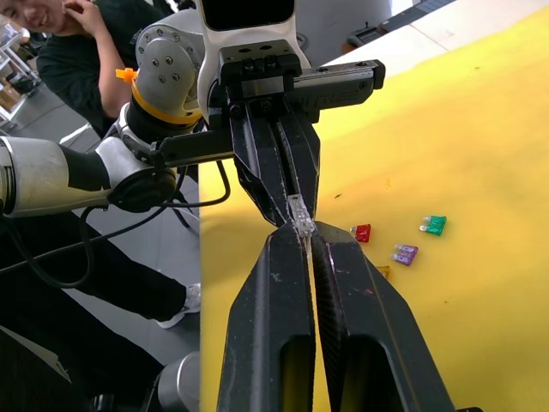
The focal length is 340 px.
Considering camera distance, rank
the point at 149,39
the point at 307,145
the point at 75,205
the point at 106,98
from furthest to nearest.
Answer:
the point at 106,98, the point at 75,205, the point at 149,39, the point at 307,145

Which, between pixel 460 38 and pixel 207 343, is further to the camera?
pixel 460 38

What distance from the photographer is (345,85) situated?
16.0cm

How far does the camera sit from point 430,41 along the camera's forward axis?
0.497 m

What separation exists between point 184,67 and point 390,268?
0.742ft

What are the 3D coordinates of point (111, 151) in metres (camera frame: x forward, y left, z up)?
(0.305, 0.151, 0.048)

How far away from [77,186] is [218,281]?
0.159 meters

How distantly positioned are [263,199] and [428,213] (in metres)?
0.233

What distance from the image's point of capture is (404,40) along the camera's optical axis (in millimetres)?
532

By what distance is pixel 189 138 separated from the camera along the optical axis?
163 millimetres

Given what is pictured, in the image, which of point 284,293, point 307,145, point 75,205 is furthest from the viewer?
point 75,205

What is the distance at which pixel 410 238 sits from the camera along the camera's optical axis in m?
0.294

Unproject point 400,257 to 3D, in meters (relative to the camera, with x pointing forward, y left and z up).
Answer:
(0.278, -0.105, -0.046)

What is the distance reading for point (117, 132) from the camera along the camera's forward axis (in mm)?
312

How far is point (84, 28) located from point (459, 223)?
1105mm

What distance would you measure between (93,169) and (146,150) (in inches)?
1.97

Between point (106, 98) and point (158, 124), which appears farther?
point (106, 98)

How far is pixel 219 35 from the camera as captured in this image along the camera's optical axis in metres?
0.151

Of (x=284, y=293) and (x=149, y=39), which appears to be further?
(x=149, y=39)

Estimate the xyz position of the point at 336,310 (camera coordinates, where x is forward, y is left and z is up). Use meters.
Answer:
(0.062, -0.012, -0.020)

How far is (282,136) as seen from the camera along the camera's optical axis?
0.133m

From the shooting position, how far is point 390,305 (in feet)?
0.211
